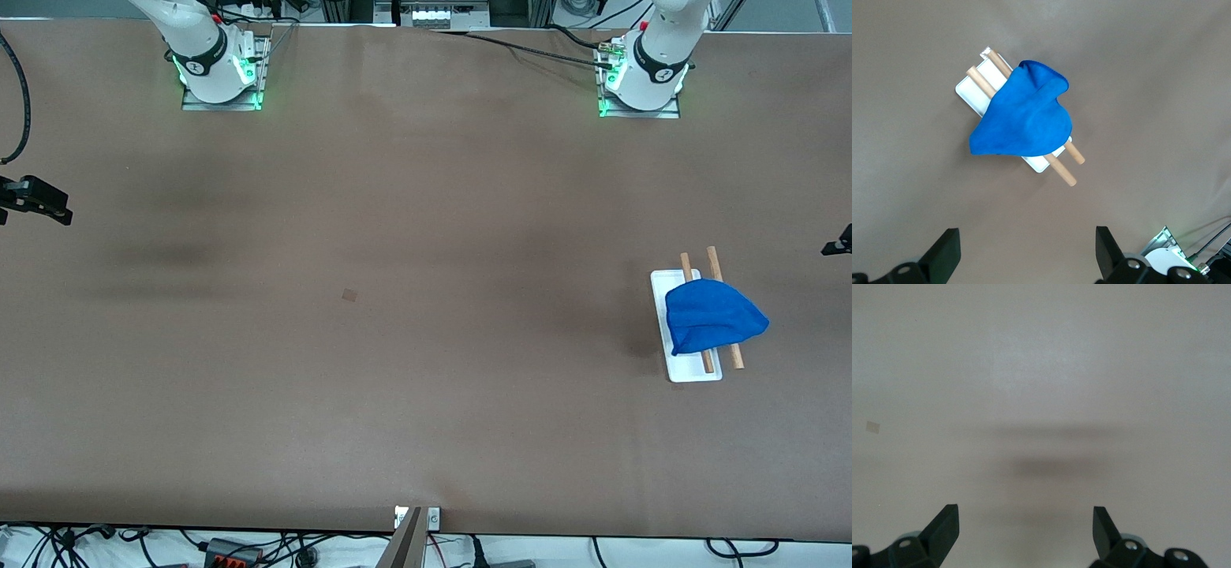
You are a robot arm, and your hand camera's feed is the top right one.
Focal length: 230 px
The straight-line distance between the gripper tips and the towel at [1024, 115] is 6.9 in.
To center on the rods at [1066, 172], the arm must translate right.
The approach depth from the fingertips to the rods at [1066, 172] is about 8.3 in.
